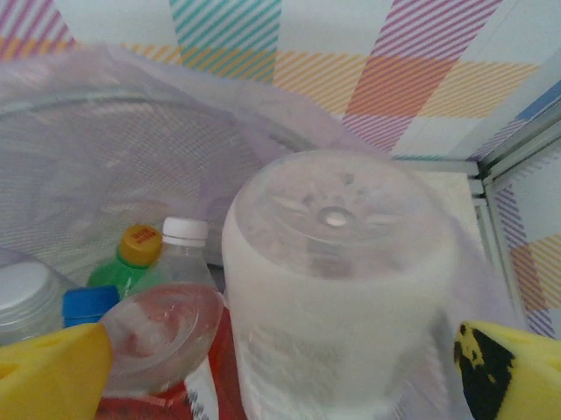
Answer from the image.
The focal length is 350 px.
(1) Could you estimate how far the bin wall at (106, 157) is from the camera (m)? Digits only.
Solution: 0.178
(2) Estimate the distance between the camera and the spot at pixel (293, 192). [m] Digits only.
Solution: 0.104
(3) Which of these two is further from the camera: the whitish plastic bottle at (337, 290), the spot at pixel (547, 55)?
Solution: spot at pixel (547, 55)
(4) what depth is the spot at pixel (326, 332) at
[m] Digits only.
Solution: 0.088
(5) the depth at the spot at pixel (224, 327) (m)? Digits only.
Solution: 0.159
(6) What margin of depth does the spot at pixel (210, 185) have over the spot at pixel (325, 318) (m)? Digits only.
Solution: 0.117
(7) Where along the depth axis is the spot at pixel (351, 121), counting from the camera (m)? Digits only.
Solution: 0.414
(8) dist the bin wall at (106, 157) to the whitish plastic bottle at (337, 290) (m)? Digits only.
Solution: 0.148
